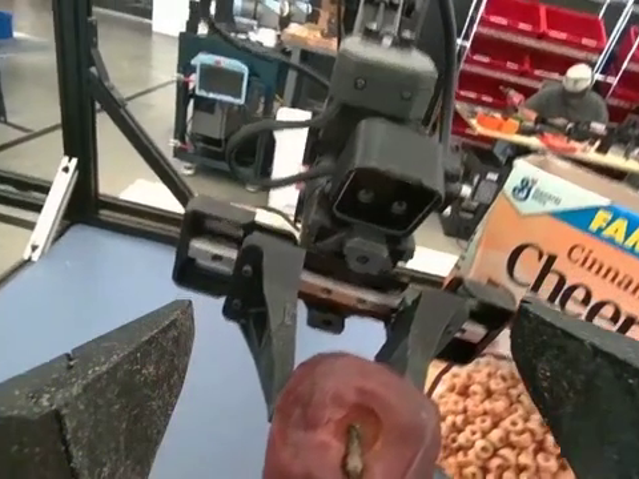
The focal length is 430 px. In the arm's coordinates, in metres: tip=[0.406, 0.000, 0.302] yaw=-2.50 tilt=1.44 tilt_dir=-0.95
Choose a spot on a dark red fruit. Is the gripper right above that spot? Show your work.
Dark red fruit: at (348, 401)
Spot straight below the gripper: (312, 435)
Error right in the picture ≈ 0.011 m
Error up in the picture ≈ 0.009 m
Picture right, in the arm's axes = (cos(yaw), sin(yaw)) = (cos(-2.50), sin(-2.50)) = (-0.801, -0.598)
Picture up, in the arm's axes = (-sin(yaw), cos(yaw)) = (0.598, -0.801)
Move = error right × picture right + error up × picture up = 0.011 × (-0.801, -0.598) + 0.009 × (0.598, -0.801) = (-0.003, -0.014) m
New position = tip + move = (0.406, 0.000) + (-0.003, -0.014) = (0.403, -0.014) m
Distance to move = √((-0.003)² + (-0.014)²) = 0.014 m
Lined up (within 0.02 m)? 0.014 < 0.02, so yes
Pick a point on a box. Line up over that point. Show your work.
Box: at (585, 245)
Spot straight below the gripper: (312, 435)
Error right in the picture ≈ 0.184 m
Error up in the picture ≈ 0.163 m
Picture right, in the arm's axes = (cos(yaw), sin(yaw)) = (cos(-2.50), sin(-2.50)) = (-0.801, -0.598)
Picture up, in the arm's axes = (-sin(yaw), cos(yaw)) = (0.598, -0.801)
Move = error right × picture right + error up × picture up = 0.184 × (-0.801, -0.598) + 0.163 × (0.598, -0.801) = (-0.050, -0.241) m
New position = tip + move = (0.406, 0.000) + (-0.050, -0.241) = (0.356, -0.241) m
Distance to move = √((-0.050)² + (-0.241)²) = 0.246 m
Already lined up (within 0.02 m)? 0.246 ≥ 0.02, so no
